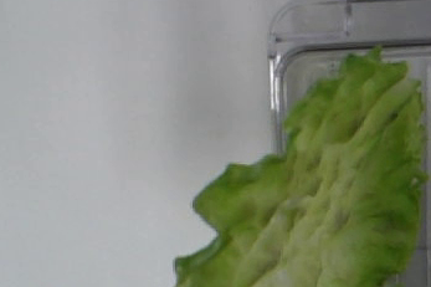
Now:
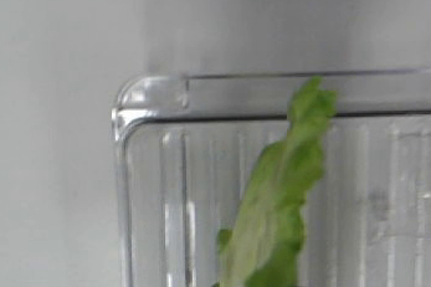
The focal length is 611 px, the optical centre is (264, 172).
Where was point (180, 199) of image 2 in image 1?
hidden
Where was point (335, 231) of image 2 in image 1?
out of view
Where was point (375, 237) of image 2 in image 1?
out of view
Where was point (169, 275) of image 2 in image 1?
hidden
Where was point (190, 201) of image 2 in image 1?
hidden
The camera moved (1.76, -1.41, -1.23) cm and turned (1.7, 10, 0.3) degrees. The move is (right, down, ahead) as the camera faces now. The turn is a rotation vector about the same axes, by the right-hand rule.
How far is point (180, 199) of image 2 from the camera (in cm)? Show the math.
In image 1: hidden, so can't triangulate
Depth by eye ≈ 22.6 cm
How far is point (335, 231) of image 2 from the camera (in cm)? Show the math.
In image 1: out of view, so can't triangulate
Depth by eye ≈ 23.4 cm
